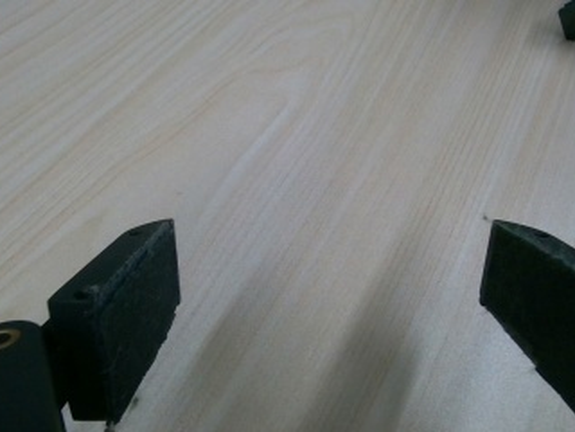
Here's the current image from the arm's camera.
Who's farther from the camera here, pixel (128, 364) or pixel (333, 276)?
pixel (333, 276)

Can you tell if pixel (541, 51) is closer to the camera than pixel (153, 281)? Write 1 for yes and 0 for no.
0

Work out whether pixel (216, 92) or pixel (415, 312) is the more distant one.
pixel (216, 92)

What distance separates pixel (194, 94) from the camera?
0.170 meters

